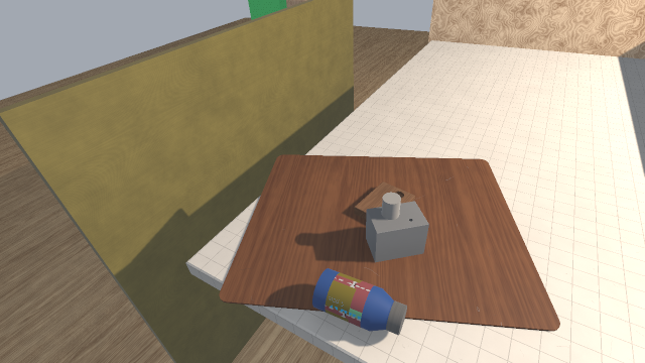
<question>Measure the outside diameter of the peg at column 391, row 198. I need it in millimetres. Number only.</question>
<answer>22</answer>
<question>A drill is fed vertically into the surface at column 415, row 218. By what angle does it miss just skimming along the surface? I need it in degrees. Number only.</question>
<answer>89</answer>
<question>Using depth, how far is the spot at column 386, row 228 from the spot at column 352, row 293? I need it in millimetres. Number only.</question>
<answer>93</answer>
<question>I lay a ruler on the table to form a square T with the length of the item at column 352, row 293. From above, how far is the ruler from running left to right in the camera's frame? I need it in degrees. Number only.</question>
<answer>60</answer>
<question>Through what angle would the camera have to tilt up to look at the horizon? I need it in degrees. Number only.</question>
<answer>38</answer>
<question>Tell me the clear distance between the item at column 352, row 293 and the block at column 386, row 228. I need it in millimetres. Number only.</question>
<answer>52</answer>
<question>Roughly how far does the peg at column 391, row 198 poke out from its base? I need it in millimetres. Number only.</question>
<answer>26</answer>
